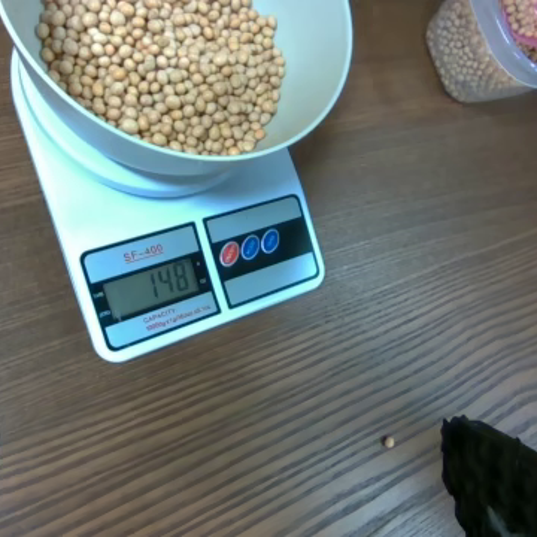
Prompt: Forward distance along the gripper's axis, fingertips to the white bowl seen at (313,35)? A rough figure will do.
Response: Roughly 0.22 metres.

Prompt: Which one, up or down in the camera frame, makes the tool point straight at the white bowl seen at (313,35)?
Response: Up.

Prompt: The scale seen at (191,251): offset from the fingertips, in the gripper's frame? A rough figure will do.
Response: 0.02 metres left / 0.04 metres down / 0.18 metres forward.

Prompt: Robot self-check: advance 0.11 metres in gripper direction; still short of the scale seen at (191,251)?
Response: Yes.

